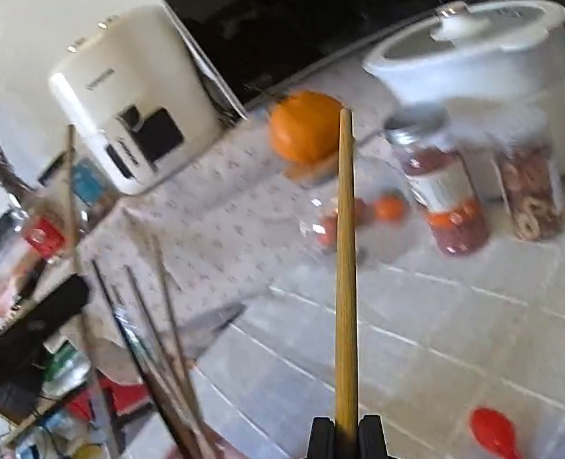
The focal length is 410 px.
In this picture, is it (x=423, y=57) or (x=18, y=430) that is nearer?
(x=423, y=57)

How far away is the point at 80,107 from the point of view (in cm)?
61.7

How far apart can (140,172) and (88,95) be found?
171 millimetres

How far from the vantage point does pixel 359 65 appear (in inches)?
23.62

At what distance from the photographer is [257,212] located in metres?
0.706

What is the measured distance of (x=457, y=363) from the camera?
0.958 feet

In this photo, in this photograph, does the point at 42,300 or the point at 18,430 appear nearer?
the point at 42,300

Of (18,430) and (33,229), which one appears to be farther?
(18,430)

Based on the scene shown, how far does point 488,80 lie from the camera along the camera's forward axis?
316 millimetres

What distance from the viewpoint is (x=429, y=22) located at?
46.4cm

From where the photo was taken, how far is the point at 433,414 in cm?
26.9

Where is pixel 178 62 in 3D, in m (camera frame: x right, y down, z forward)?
(-0.180, -0.287, 0.638)

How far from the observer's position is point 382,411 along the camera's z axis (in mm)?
298

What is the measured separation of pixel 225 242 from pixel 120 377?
39.0 cm

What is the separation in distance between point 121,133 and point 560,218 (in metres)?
0.576

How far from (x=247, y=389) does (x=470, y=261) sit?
0.264 m

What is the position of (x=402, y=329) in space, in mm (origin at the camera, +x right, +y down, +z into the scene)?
(108, 89, 352)

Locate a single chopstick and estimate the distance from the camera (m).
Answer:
(346, 256), 0.145 m
